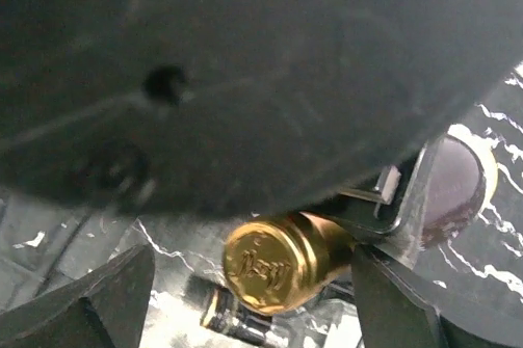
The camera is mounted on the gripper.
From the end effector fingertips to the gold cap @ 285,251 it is 0.026 meters.
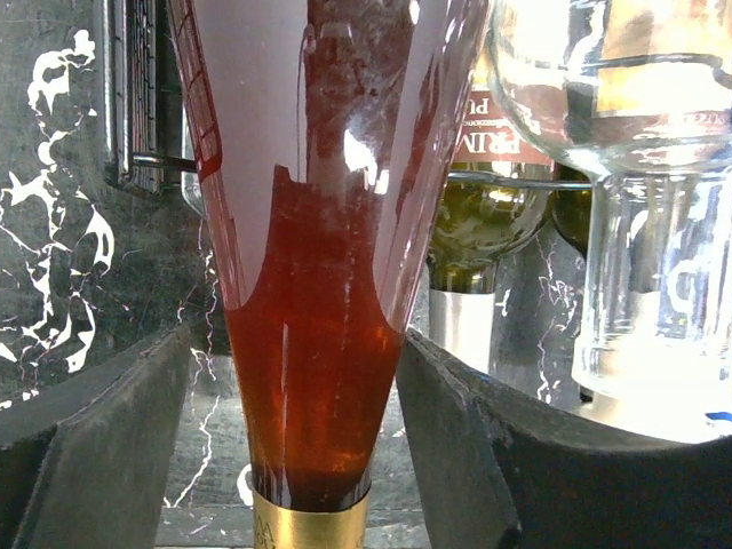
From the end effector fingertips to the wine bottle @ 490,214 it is 0.109 meters.
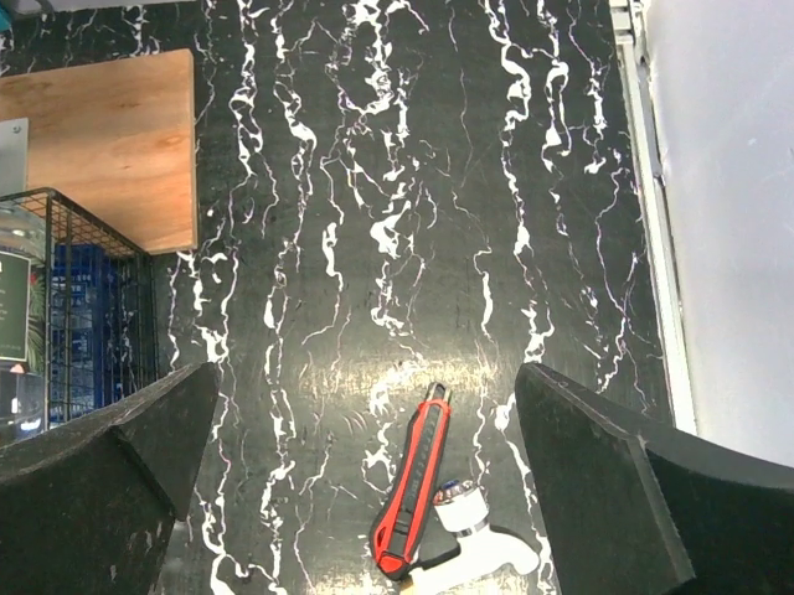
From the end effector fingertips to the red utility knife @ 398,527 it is 0.322 meters.
